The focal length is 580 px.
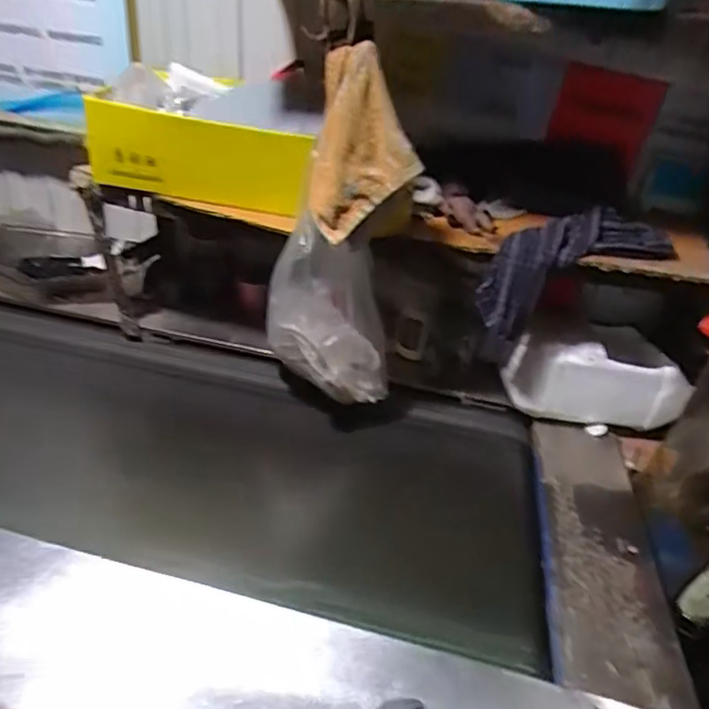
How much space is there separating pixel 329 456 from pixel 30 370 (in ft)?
1.747

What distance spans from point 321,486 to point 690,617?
469 mm

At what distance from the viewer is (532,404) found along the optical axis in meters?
0.902

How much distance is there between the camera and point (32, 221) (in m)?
1.183

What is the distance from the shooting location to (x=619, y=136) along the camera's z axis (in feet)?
3.575

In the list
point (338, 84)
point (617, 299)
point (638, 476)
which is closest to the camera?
point (338, 84)

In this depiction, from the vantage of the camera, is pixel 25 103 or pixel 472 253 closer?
pixel 472 253

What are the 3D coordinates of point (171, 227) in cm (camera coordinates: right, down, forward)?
(-32.8, -22.7, 103.7)

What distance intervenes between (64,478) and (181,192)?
17.30 inches

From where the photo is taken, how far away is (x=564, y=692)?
21.04 inches

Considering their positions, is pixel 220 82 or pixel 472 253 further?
pixel 220 82

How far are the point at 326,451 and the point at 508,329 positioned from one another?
1.017 ft

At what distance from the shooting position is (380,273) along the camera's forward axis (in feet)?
3.483

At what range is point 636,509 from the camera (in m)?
0.909

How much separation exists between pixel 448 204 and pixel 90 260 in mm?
714

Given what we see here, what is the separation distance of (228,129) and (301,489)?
51.0 centimetres

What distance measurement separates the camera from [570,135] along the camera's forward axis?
1071 millimetres

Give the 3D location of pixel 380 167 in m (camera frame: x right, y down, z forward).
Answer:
(0.031, -0.226, 0.699)

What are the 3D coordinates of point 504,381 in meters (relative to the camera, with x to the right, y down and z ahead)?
(0.267, 0.048, 1.035)

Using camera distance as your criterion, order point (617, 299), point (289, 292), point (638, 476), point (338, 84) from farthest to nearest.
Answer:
1. point (617, 299)
2. point (638, 476)
3. point (289, 292)
4. point (338, 84)

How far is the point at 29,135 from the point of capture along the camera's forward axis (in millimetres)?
1117

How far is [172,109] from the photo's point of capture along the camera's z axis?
0.908m
